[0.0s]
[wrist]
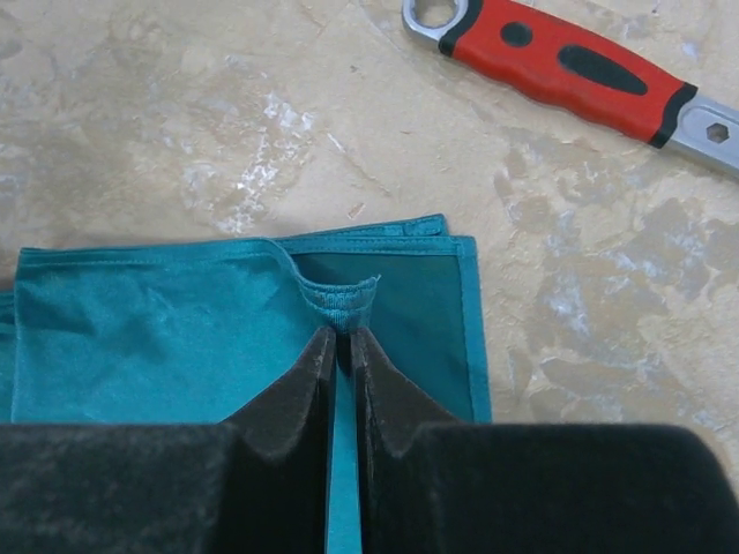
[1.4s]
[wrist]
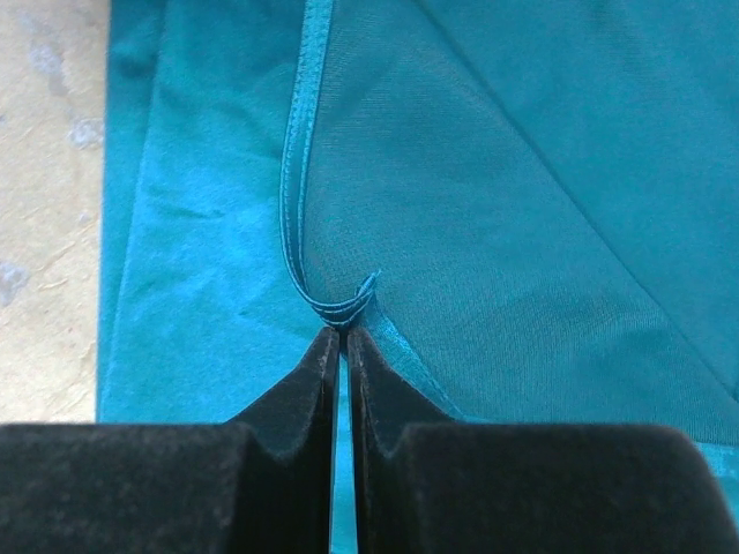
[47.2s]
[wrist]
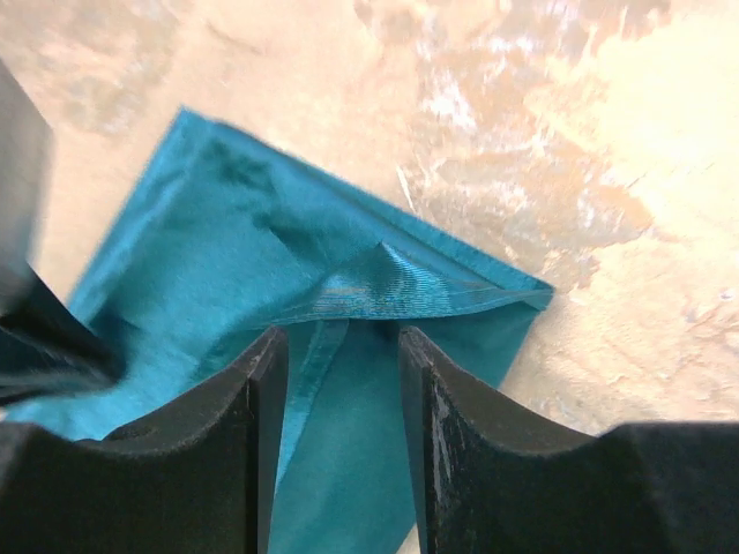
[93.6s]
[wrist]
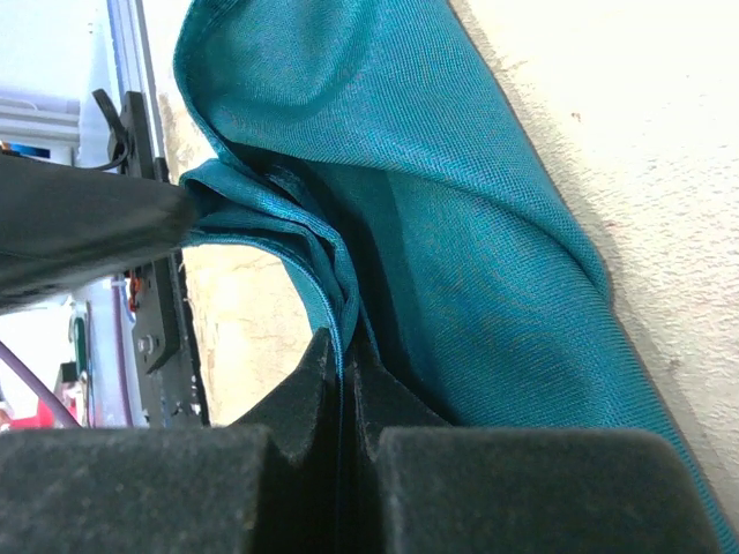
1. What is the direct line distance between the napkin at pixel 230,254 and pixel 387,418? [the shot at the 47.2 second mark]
9.5 centimeters
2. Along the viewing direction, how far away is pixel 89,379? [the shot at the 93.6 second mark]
61.2 centimeters
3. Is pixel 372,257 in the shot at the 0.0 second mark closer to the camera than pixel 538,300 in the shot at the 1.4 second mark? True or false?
false
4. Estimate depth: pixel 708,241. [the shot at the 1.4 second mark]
17.4 centimeters
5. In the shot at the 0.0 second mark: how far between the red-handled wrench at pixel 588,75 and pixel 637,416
14.7 centimeters
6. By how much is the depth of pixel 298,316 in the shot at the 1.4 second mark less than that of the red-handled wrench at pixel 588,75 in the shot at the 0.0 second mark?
3.7 centimeters
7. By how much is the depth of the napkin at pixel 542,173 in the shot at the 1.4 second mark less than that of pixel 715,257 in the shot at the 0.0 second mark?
4.5 centimeters
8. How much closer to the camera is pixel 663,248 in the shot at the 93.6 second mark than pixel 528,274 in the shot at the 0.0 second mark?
14.2 centimeters
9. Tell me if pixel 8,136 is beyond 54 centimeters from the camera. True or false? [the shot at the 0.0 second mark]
false
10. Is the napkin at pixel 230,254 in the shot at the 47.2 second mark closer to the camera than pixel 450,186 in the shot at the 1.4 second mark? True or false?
false
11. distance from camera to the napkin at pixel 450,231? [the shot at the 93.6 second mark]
10.9 centimeters
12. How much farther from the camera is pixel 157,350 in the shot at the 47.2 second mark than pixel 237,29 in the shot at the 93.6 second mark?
9.4 centimeters
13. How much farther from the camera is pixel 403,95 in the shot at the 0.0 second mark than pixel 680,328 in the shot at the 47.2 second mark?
6.4 centimeters
